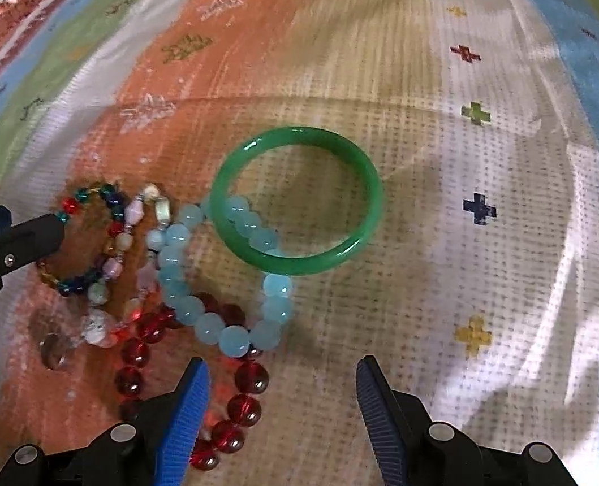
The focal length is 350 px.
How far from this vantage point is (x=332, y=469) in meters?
0.109

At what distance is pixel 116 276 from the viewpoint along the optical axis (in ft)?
0.500

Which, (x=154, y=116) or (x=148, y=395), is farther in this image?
(x=154, y=116)

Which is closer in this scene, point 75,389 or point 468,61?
point 75,389

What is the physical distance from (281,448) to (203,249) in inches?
3.58

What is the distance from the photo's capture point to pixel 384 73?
17.8 cm

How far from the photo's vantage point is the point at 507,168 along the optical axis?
14.6cm

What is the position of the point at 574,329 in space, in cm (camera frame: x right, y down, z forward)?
(12.2, 3.3, 11.4)

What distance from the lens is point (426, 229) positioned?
0.140 metres

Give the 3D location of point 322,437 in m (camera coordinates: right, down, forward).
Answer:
(0.009, 0.072, 0.115)

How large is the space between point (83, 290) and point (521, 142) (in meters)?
0.239

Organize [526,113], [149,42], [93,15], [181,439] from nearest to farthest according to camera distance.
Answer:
[181,439], [526,113], [149,42], [93,15]

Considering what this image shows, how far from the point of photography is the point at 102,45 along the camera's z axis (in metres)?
0.247

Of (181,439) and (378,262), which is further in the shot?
(378,262)

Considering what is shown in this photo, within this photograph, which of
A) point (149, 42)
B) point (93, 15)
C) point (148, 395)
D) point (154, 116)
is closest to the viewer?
point (148, 395)

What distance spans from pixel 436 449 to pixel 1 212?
0.769ft

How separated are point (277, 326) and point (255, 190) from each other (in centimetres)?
6.5

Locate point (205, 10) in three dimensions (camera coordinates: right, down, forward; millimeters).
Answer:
(-76, -200, 239)

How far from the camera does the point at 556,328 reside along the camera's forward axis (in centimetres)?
11.5

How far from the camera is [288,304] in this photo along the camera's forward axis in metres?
0.134

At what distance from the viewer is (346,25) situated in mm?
202

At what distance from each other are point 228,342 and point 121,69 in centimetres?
23.1

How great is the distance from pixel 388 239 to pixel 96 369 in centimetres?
14.5
